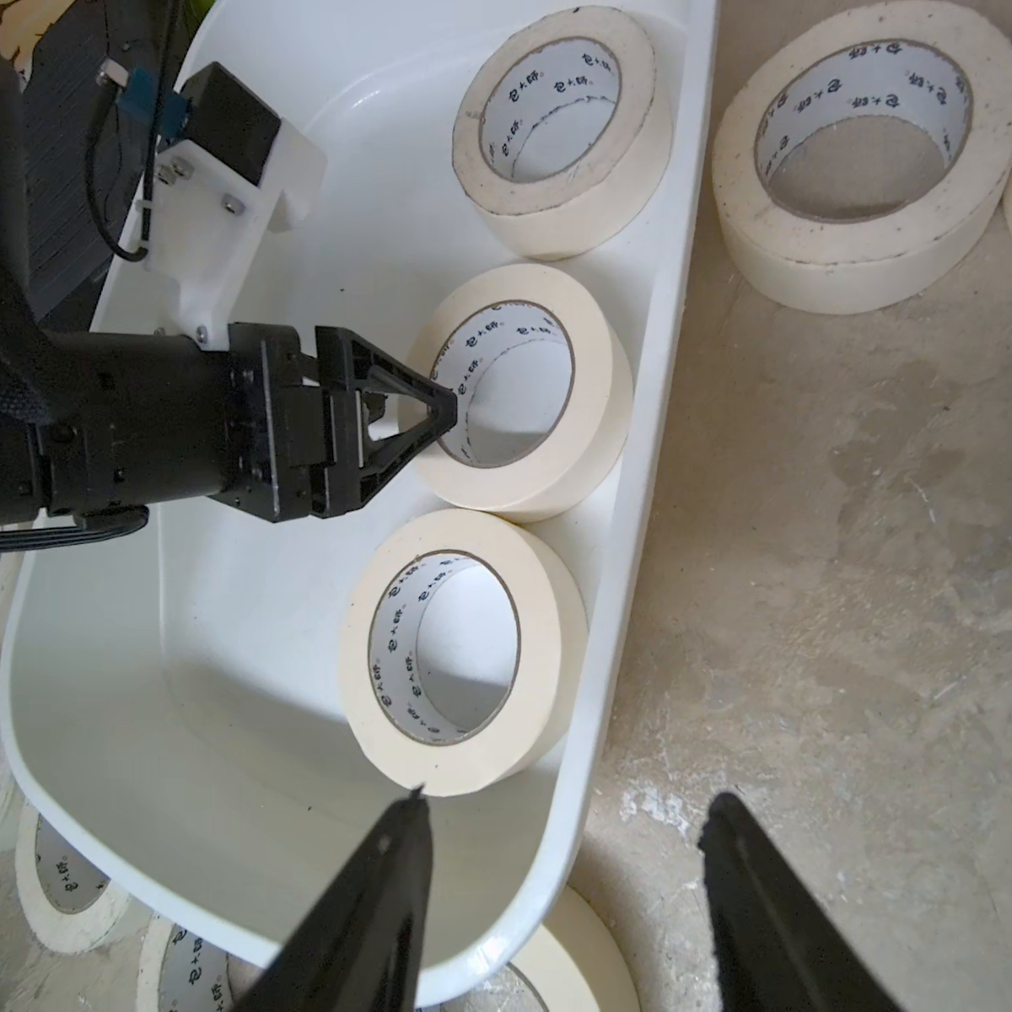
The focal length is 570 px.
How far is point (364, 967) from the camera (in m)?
0.068
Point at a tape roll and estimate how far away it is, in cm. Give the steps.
Pixel: (913, 61)
Endpoints: (783, 48), (960, 257)
Size in the image = √((960 − 783)² + (257 − 48)²) = 274 px
Actual size ≈ 11.8 cm
Depth = focal length × actual size / size in the image = 570 × 11.8 / 274 = 24.5 cm
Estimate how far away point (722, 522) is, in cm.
25.9
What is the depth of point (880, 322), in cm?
25.2
